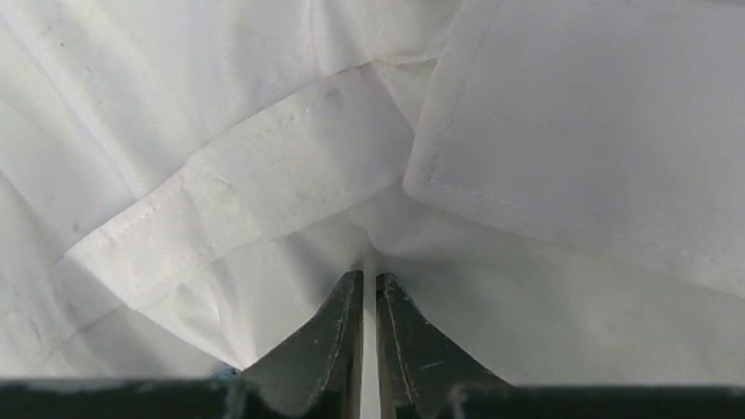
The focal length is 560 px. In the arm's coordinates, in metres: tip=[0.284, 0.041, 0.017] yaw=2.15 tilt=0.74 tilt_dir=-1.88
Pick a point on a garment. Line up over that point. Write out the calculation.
Garment: pixel (181, 95)
Where the gripper would land: (369, 284)
Offset right in the picture ~ -0.063 m
Offset up in the picture ~ 0.047 m
Picture right, in the arm's axes = (cos(yaw), sin(yaw)) = (cos(2.15), sin(2.15)) = (-0.547, 0.837)
Picture up, in the arm's axes = (-sin(yaw), cos(yaw)) = (-0.837, -0.547)
Move = offset right * picture right + offset up * picture up = -0.063 * (-0.547, 0.837) + 0.047 * (-0.837, -0.547) = (-0.005, -0.078) m
New position = tip + move = (0.284, 0.041) + (-0.005, -0.078) = (0.279, -0.037) m
Length of the move = sqrt((-0.005)**2 + (-0.078)**2) = 0.078 m
Lined up before the move (within 0.02 m)? 0.078 >= 0.02, so no
